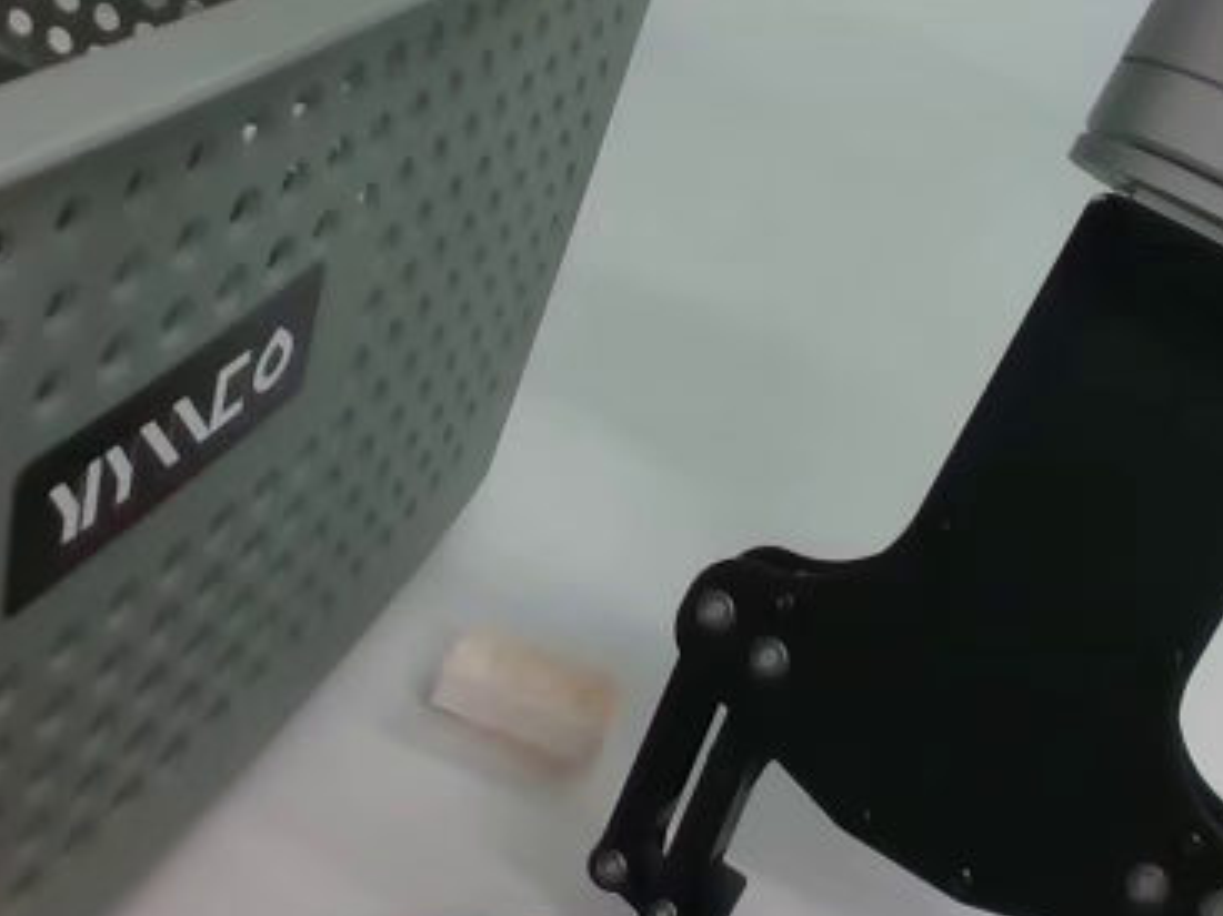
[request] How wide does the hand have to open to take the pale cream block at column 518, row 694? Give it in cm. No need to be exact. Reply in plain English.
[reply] Measured across, the pale cream block at column 518, row 694 comes to 2 cm.
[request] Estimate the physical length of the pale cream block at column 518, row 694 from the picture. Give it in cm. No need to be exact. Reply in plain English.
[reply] Tip to tip, the pale cream block at column 518, row 694 measures about 3 cm.
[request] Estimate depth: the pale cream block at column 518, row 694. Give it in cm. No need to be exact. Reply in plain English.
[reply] From where the picture was taken, the pale cream block at column 518, row 694 is about 35 cm away.
